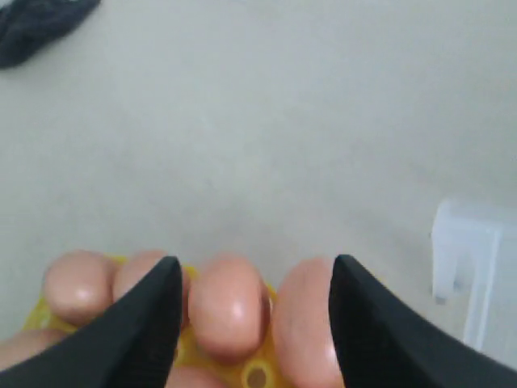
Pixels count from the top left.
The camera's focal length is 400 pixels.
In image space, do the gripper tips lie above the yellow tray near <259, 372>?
yes
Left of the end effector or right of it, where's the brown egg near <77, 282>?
left
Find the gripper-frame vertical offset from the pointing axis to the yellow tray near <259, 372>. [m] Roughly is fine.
0.08 m down
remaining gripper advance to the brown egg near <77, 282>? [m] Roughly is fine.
approx. 0.10 m
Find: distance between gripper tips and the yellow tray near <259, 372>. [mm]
approx. 95 mm
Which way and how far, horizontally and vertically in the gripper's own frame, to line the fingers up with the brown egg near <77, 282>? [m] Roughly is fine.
0.10 m left, 0.06 m down
